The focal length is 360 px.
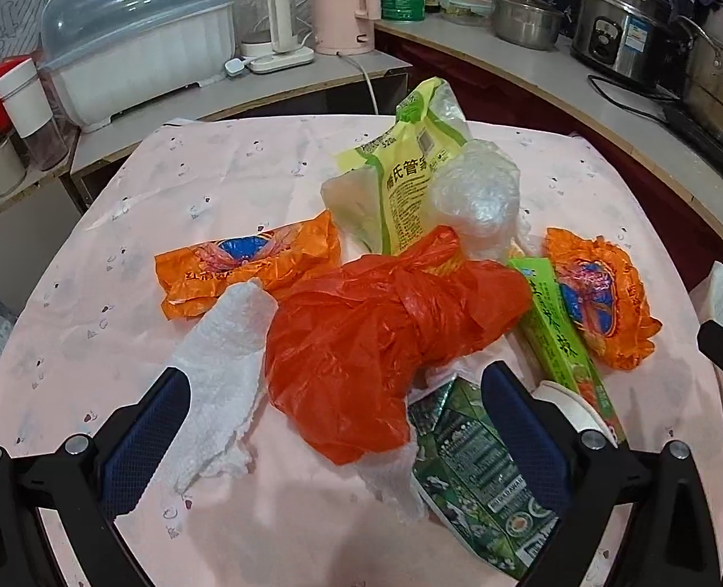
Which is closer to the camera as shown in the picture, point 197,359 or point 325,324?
point 325,324

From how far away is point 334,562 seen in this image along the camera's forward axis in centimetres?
15.5

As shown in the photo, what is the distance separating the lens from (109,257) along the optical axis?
0.939ft

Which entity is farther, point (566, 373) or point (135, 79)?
point (135, 79)

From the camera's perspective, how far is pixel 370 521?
170mm

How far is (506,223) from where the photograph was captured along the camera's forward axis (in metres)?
0.21

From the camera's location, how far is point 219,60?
0.54 meters

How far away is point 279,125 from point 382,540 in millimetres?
449

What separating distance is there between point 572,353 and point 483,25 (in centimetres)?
89.8

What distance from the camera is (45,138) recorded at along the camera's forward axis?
1.294 ft

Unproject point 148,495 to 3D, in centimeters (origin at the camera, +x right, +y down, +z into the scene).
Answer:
(-12.9, 13.1, 16.9)

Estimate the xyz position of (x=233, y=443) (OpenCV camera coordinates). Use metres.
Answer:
(-0.075, 0.091, 0.191)

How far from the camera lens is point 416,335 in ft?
0.56

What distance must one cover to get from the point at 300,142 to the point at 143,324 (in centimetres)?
26.9

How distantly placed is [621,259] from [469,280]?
165 millimetres

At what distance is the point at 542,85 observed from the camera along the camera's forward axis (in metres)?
0.46

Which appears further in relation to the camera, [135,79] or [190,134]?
[135,79]

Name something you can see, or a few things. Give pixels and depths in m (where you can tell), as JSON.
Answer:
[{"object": "green carton", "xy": [477, 472], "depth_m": 0.148}, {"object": "yellow-green bag", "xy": [402, 176], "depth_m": 0.240}, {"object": "clear plastic ball", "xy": [477, 193]}, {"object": "white paper towel", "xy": [222, 385], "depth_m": 0.197}, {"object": "pink tablecloth", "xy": [216, 176], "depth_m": 0.353}, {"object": "flat orange wrapper", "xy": [245, 263], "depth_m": 0.257}]
